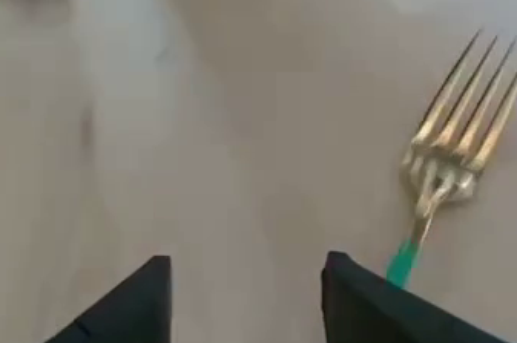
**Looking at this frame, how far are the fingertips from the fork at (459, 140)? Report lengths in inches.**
4.5 inches

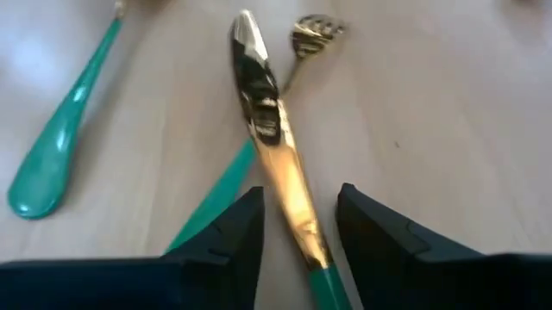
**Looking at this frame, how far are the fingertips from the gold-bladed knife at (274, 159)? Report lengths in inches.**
0.8 inches

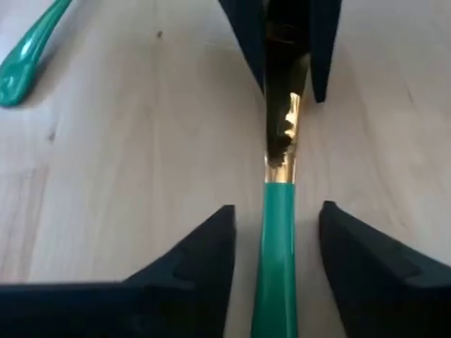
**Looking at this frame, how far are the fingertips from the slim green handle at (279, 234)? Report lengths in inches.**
0.3 inches

